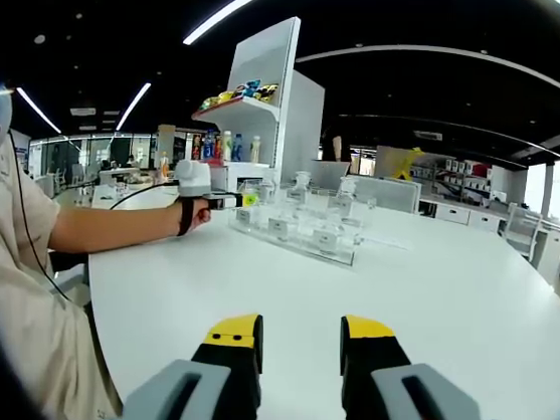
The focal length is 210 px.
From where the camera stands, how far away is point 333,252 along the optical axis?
1.245ft

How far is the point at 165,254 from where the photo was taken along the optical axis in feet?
1.155

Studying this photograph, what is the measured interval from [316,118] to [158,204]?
3.464 metres

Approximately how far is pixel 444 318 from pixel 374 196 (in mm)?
1039

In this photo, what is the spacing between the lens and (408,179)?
2.302 m

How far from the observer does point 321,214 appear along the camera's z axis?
1.394 ft

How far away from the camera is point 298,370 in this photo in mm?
149

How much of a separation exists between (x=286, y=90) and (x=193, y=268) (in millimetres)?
1265

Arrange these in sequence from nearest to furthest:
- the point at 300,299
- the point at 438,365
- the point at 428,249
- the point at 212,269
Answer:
1. the point at 438,365
2. the point at 300,299
3. the point at 212,269
4. the point at 428,249

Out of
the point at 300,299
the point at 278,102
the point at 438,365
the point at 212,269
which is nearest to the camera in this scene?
the point at 438,365

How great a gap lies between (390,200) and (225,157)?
967 millimetres

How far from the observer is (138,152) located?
558.9 cm

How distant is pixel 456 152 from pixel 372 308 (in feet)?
20.468

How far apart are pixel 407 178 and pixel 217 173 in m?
2.280

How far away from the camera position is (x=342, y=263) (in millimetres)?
371

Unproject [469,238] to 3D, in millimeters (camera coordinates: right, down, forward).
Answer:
(705, 106, 556)

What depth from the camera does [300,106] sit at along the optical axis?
3233mm

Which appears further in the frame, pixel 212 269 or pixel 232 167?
pixel 232 167

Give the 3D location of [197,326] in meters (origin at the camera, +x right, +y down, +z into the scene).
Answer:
(-0.094, 0.125, 0.195)

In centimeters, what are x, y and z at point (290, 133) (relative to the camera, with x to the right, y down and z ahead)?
(14.1, -122.2, 321.3)

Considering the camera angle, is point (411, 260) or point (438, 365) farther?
point (411, 260)

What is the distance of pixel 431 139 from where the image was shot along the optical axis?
445.5 cm

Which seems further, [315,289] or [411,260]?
[411,260]
